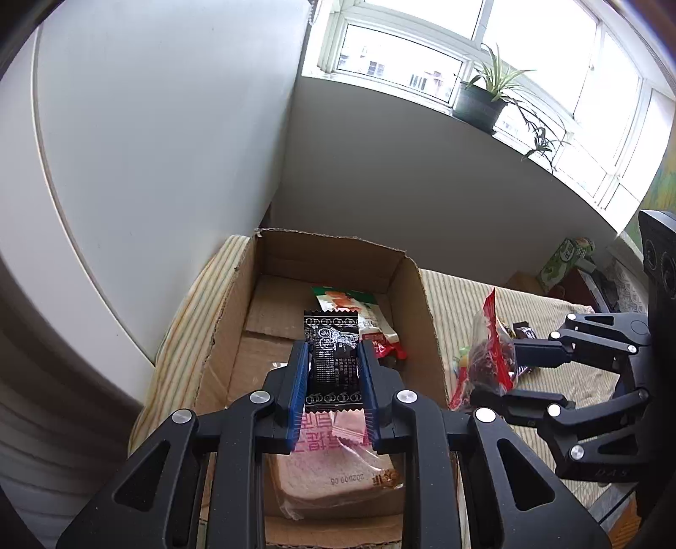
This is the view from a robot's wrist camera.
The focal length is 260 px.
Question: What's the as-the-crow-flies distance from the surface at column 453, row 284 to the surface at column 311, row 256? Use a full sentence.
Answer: The distance separating the surface at column 453, row 284 and the surface at column 311, row 256 is roughly 21.3 centimetres.

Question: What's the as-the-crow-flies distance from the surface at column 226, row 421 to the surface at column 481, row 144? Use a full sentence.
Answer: The distance separating the surface at column 226, row 421 and the surface at column 481, row 144 is roughly 79.1 centimetres.

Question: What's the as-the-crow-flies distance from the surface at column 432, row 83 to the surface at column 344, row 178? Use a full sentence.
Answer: The distance separating the surface at column 432, row 83 and the surface at column 344, row 178 is roughly 97.8 centimetres.

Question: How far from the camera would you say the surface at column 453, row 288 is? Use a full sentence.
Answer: Seen from the camera, the surface at column 453, row 288 lies at a depth of 34.2 centimetres.

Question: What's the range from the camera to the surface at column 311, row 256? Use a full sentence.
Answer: In camera coordinates, the surface at column 311, row 256 has a depth of 27.4 centimetres.

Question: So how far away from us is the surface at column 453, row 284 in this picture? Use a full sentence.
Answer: The distance between the lens and the surface at column 453, row 284 is 34.8 centimetres.

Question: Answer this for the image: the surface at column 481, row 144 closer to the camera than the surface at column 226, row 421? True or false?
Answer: false

